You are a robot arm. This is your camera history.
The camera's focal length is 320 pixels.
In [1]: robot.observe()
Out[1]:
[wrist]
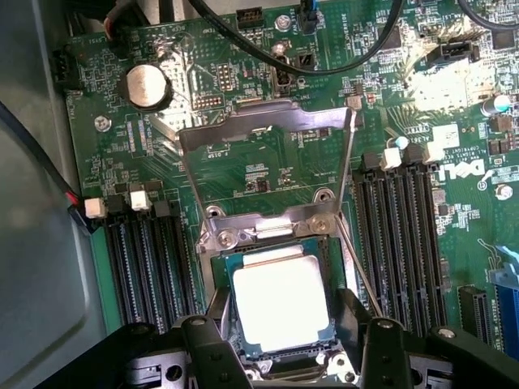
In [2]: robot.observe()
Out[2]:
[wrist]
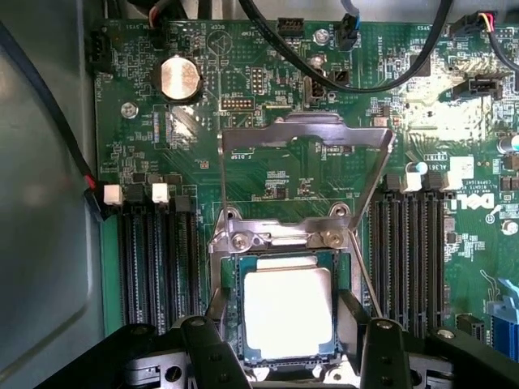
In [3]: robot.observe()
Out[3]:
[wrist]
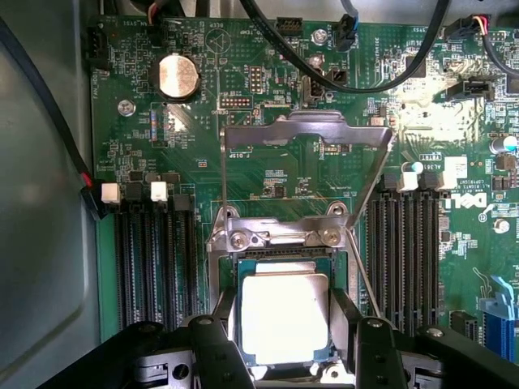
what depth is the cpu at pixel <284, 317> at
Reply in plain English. The depth of the cpu at pixel <284, 317> is 5.5 inches.
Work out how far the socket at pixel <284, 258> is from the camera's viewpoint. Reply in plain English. In this image, the depth of the socket at pixel <284, 258> is roughly 6.0 inches.
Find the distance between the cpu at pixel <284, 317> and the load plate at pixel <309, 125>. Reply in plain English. Taking depth into account, the cpu at pixel <284, 317> and the load plate at pixel <309, 125> are 3.3 inches apart.
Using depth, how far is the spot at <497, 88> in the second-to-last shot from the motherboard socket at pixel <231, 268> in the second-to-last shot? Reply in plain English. The distance separating the spot at <497, 88> in the second-to-last shot and the motherboard socket at pixel <231, 268> in the second-to-last shot is roughly 6.2 inches.
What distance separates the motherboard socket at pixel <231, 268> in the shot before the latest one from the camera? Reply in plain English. In camera coordinates, the motherboard socket at pixel <231, 268> in the shot before the latest one has a depth of 6.3 inches.
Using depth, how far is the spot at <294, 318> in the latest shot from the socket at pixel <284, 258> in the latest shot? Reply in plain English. Measured in 3D, the distance from the spot at <294, 318> in the latest shot to the socket at pixel <284, 258> in the latest shot is 1.1 inches.
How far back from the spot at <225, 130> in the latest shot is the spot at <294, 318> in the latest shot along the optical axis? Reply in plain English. The extra depth of the spot at <294, 318> in the latest shot over the spot at <225, 130> in the latest shot is 1.4 inches.
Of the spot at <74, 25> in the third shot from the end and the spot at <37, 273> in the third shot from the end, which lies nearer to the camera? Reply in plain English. For the spot at <74, 25> in the third shot from the end versus the spot at <37, 273> in the third shot from the end, closer to the camera is the spot at <37, 273> in the third shot from the end.
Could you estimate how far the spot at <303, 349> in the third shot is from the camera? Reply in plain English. The image puts the spot at <303, 349> in the third shot at a depth of 5.6 inches.
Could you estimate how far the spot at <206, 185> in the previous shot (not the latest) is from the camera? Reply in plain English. The spot at <206, 185> in the previous shot (not the latest) lies at roughly 6.2 inches from the camera.
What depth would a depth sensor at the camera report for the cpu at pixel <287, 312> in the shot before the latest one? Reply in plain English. From where the picture was taken, the cpu at pixel <287, 312> in the shot before the latest one is about 6.1 inches away.
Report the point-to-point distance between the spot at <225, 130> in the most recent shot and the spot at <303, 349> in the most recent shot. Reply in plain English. The distance of the spot at <225, 130> in the most recent shot from the spot at <303, 349> in the most recent shot is about 4.0 inches.
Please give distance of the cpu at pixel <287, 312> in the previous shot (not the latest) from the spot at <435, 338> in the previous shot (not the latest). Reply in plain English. A string stretched from the cpu at pixel <287, 312> in the previous shot (not the latest) to the spot at <435, 338> in the previous shot (not the latest) would measure 2.9 inches.
